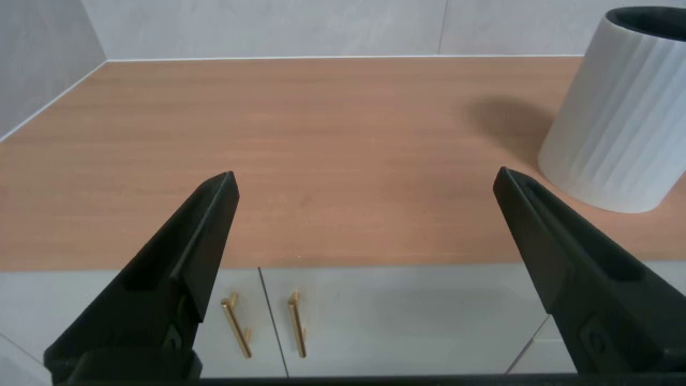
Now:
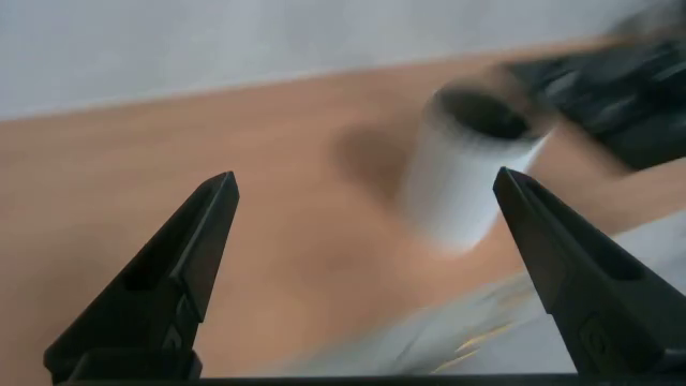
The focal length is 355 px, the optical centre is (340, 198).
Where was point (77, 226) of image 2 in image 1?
[230, 124]
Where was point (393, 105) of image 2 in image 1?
[535, 88]
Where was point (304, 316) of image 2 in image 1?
[415, 220]
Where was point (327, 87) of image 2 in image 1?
[465, 70]
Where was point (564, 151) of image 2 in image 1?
out of view
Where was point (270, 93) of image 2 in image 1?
[408, 68]
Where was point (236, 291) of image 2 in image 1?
[350, 187]
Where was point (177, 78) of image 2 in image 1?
[330, 48]
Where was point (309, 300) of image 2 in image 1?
[422, 209]
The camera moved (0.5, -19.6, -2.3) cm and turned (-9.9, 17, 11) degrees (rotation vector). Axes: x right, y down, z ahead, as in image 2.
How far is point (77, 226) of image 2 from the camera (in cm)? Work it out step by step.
In image 1: (230, 124)
Lens distortion: small
Corrected for the turn = (230, 124) rotated by (9.9, -17, -11) degrees = (66, 78)
Parallax in y = 78 - 226 = -148 px
Pixels from centre = 78 - 198 = -120 px
Depth = (focal length * move down - pixels from centre * move ahead) / parallax = (355 * (-19.6) - (-120) * (-2.3)) / (-148) = (-6958 - 276) / (-148) = -7234 / (-148) = 48.9 cm
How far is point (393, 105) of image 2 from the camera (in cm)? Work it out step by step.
In image 1: (535, 88)
Lens distortion: small
Corrected for the turn = (535, 88) rotated by (9.9, -17, -11) degrees = (395, 6)
Parallax in y = 6 - 105 = -99 px
Pixels from centre = 6 - 198 = -192 px
Depth = (focal length * move down - pixels from centre * move ahead) / parallax = (355 * (-19.6) - (-192) * (-2.3)) / (-99) = (-6958 - 441.6) / (-99) = -7399.6 / (-99) = 74.7 cm
